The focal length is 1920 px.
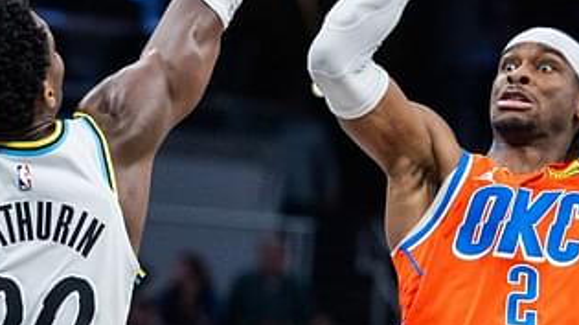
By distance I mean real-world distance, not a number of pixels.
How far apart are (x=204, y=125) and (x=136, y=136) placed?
11.8 meters

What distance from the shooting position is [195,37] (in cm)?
468

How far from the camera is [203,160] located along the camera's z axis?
52.1ft

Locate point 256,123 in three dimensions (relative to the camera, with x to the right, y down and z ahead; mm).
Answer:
(-281, -328, 16296)

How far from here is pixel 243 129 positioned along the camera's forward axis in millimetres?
16235

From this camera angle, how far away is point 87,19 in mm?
16746

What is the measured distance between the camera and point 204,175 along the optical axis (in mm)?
15851

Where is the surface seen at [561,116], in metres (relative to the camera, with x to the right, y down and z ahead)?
(0.78, -0.13, 5.51)

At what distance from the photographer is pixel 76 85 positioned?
15824 mm

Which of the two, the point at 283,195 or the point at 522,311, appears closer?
the point at 522,311

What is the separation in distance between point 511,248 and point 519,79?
1.80 feet

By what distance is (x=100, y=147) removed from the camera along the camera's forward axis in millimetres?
4354

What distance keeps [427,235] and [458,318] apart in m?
0.27

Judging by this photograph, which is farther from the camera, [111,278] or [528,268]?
[528,268]

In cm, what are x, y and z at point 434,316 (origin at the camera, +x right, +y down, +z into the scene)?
(39, 42, 518)

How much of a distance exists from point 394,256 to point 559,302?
1.66 ft

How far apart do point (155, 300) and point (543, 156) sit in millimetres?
8088

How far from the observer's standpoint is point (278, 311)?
44.0 feet

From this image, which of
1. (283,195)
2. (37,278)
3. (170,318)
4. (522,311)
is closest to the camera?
(37,278)

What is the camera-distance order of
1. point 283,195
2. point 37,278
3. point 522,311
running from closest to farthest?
point 37,278, point 522,311, point 283,195

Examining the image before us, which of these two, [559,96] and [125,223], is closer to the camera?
[125,223]

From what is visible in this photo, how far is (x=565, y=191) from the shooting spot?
5.32 m

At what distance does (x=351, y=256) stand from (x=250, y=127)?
5.24ft
